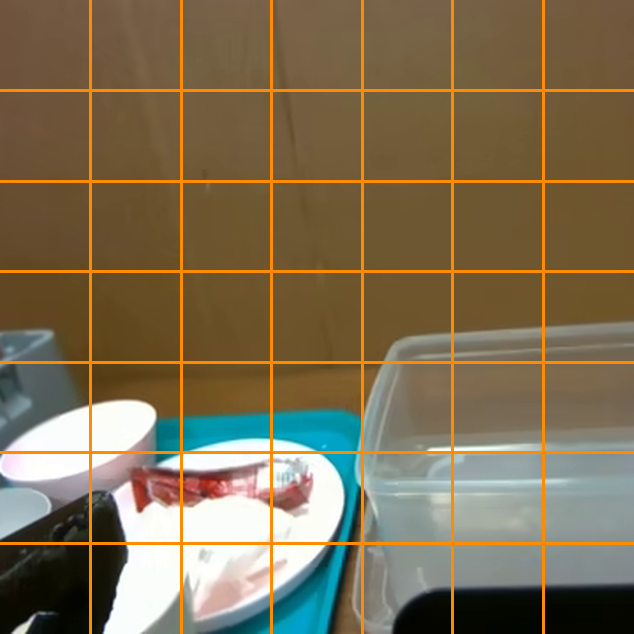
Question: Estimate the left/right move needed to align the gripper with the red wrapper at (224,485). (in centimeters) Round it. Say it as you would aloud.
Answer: Thirteen centimetres left

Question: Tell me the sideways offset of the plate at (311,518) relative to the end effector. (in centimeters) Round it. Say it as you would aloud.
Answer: Six centimetres left

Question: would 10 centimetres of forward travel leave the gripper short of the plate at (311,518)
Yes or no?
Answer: Yes

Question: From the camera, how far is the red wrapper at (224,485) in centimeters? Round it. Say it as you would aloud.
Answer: Forty-three centimetres

